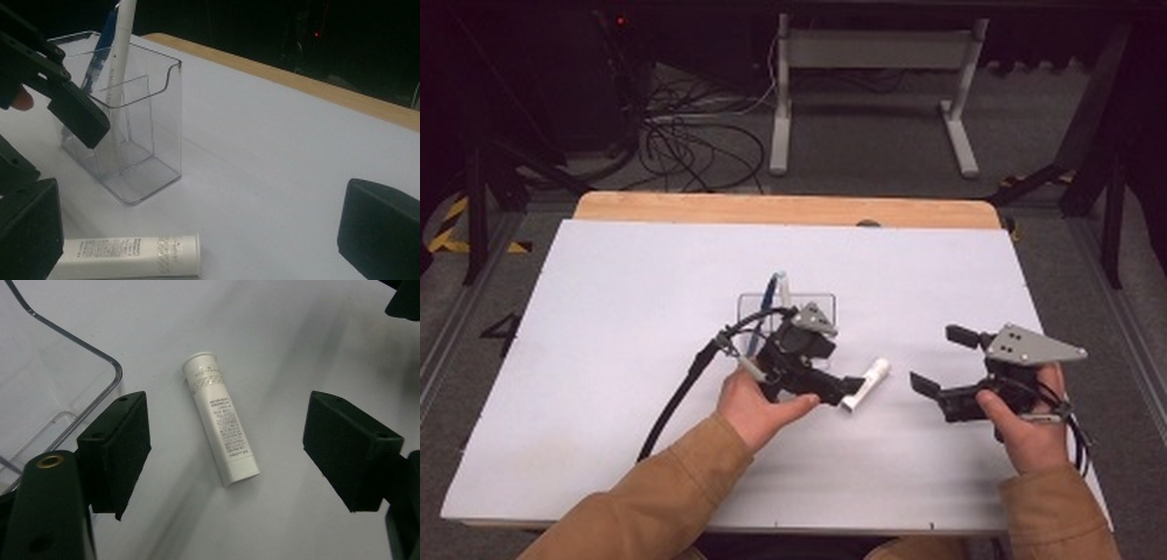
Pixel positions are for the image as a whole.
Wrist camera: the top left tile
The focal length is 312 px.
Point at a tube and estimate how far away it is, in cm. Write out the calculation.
Position in the image: (129, 257)
Edge pixels: (126, 237), (128, 277)
Size in the image = √((128 - 126)² + (277 - 237)²) = 40 px
Actual size ≈ 2.4 cm
Depth = focal length · actual size / size in the image = 312 · 2.4 / 40 = 18.7 cm
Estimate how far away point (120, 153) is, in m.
0.216
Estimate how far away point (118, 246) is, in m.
0.190
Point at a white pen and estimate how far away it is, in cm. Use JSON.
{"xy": [120, 43], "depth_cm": 24.6}
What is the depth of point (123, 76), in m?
0.258
